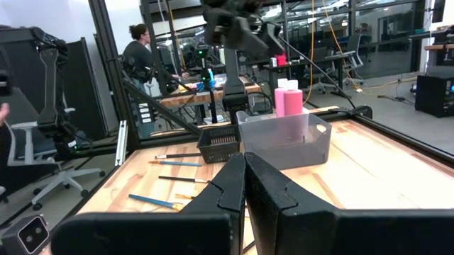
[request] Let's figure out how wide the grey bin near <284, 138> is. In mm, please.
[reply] It's about 188 millimeters across.
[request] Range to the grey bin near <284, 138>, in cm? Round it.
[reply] I'd estimate 62 centimeters.
